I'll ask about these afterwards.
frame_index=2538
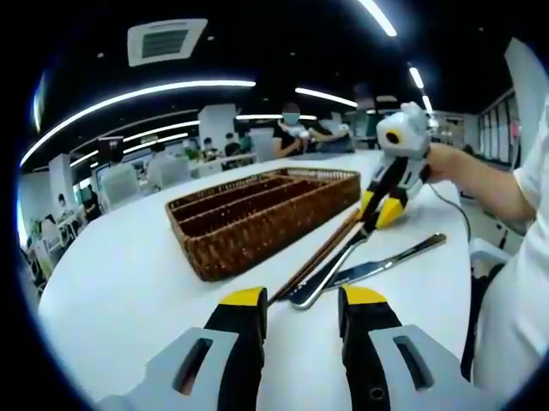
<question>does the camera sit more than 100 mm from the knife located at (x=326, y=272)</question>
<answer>Yes</answer>
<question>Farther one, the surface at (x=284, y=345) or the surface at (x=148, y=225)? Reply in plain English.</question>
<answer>Of the two, the surface at (x=284, y=345) and the surface at (x=148, y=225), the farther is the surface at (x=148, y=225).</answer>
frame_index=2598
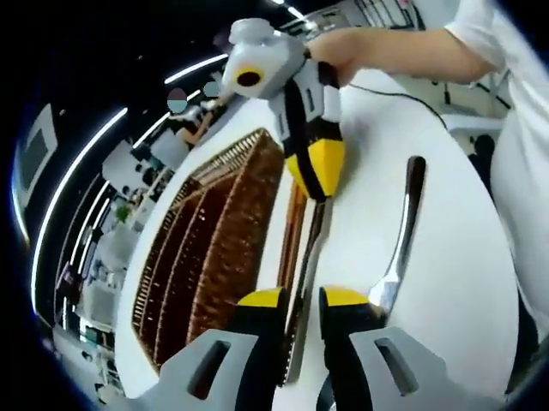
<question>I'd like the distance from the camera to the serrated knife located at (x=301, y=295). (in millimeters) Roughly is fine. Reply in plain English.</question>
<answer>From the look of it, the serrated knife located at (x=301, y=295) is 128 mm from the camera.</answer>
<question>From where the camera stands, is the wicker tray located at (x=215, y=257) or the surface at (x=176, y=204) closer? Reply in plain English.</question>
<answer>The wicker tray located at (x=215, y=257) and the surface at (x=176, y=204) differ in depth, and the closer of them is the wicker tray located at (x=215, y=257).</answer>
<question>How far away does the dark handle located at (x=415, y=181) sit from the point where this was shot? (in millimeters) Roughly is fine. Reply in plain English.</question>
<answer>The depth of the dark handle located at (x=415, y=181) is 127 mm.</answer>
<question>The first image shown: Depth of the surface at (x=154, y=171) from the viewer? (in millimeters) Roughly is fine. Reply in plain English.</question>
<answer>The camera is separated from the surface at (x=154, y=171) by 1543 mm.</answer>
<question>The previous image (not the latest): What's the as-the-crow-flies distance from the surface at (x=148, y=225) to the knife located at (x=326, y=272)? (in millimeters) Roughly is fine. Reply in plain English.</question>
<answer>The knife located at (x=326, y=272) lies at a distance from the surface at (x=148, y=225) of about 422 mm.</answer>
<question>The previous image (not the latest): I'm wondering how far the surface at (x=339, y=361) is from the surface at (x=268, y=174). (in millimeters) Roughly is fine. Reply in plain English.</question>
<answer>The surface at (x=339, y=361) lies at a distance from the surface at (x=268, y=174) of about 447 mm.</answer>
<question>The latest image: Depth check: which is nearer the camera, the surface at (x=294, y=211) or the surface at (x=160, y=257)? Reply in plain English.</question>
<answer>The nearer to the camera, of the surface at (x=294, y=211) and the surface at (x=160, y=257), is the surface at (x=294, y=211).</answer>
